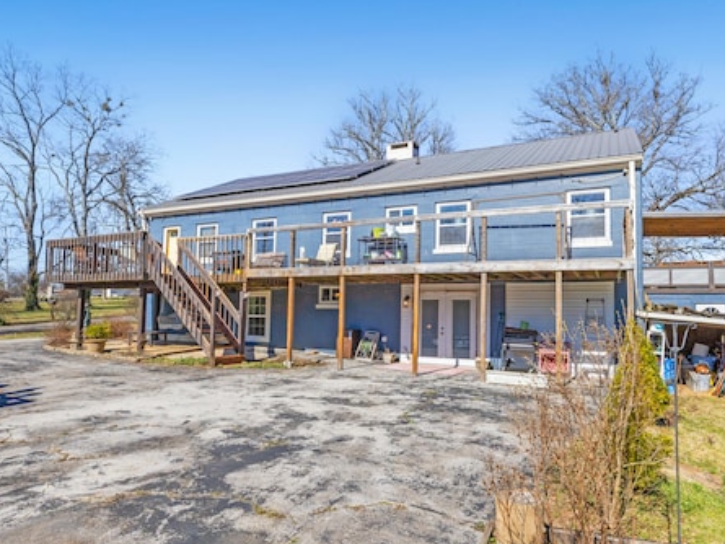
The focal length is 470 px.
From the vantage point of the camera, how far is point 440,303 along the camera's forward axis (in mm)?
13289

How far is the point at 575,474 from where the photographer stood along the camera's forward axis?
243 cm

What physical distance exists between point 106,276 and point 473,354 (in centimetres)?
1055

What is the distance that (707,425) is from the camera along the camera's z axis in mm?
7400

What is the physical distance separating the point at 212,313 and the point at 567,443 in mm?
10949

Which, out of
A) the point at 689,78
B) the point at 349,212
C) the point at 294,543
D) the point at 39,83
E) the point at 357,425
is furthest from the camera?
the point at 39,83

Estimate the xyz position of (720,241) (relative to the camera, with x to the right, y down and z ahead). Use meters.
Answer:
(19.25, -1.61, 24.23)

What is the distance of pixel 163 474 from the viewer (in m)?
4.81

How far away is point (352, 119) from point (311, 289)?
71.3 ft

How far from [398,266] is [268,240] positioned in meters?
6.10

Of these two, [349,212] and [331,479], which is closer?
[331,479]

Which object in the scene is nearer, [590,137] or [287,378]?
[287,378]

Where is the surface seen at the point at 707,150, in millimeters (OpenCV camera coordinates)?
(17465, -6116, 23022)

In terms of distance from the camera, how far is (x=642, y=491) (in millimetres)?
4273

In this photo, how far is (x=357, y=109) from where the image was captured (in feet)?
110

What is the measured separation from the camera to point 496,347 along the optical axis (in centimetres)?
1235

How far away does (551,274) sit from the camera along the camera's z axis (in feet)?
36.4

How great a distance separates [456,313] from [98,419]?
350 inches

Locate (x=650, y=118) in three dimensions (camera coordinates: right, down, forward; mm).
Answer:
(15444, -8206, 24636)

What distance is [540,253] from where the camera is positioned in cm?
1179

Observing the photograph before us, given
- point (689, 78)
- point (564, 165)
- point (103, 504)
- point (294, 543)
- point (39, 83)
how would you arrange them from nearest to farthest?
point (294, 543) → point (103, 504) → point (564, 165) → point (689, 78) → point (39, 83)

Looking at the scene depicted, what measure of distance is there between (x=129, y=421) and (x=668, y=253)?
26.5 metres

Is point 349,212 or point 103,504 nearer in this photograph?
point 103,504
